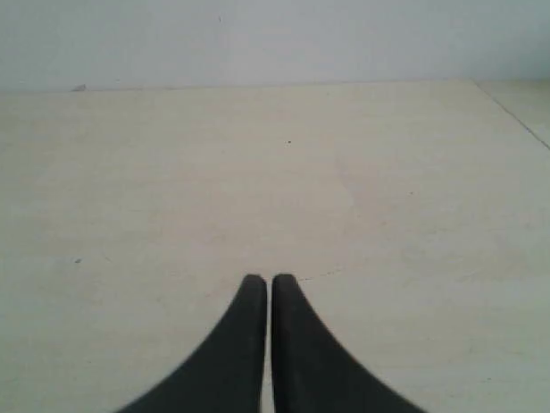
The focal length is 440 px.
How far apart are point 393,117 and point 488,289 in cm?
27.3

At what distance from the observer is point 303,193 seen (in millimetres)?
424

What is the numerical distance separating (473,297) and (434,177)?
152 millimetres

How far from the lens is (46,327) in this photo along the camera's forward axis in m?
0.308

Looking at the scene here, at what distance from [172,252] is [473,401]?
0.235m

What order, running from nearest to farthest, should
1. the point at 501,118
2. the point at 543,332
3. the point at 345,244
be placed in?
the point at 543,332
the point at 345,244
the point at 501,118

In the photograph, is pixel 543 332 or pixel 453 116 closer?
pixel 543 332

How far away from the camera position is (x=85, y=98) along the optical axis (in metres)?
0.590

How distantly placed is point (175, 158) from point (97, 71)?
8.67 inches

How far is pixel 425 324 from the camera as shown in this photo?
0.308 m

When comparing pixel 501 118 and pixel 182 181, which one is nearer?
pixel 182 181

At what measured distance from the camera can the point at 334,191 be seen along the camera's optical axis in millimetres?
426

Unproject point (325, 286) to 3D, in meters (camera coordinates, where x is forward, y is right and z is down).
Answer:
(0.335, 0.038, 0.060)

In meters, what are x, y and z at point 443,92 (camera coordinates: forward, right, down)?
(0.599, 0.230, -0.156)

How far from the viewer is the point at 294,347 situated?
8.1cm

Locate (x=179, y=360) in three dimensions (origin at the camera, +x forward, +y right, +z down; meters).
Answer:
(0.287, -0.061, 0.098)

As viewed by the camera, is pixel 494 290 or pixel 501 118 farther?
pixel 501 118

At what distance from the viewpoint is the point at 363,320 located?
0.310 metres

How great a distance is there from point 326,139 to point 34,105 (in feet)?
1.262

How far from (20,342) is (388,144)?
390 millimetres

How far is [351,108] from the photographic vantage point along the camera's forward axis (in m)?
0.565

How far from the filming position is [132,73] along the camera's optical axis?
0.596m

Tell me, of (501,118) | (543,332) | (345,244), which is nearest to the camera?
(543,332)
